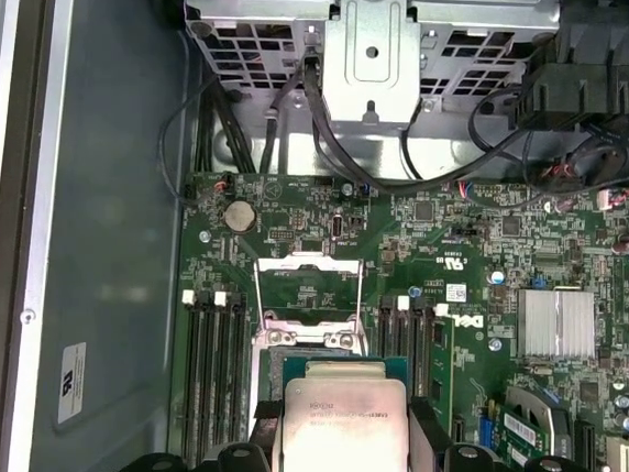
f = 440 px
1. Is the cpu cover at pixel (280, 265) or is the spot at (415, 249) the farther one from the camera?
the spot at (415, 249)
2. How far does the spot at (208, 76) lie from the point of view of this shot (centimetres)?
The depth is 29.7 cm.
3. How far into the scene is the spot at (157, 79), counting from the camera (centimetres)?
The camera is 25.1 cm from the spot at (157, 79).
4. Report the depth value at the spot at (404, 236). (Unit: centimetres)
Approximately 29.0 cm.
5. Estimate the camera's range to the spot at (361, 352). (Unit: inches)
Roughly 10.9 in.
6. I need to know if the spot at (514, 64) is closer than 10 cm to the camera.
No.
